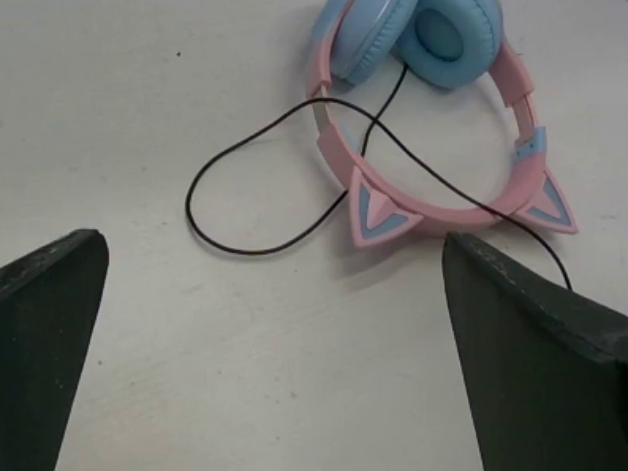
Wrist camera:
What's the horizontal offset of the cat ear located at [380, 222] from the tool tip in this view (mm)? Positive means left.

-56

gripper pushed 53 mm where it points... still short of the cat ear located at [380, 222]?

yes

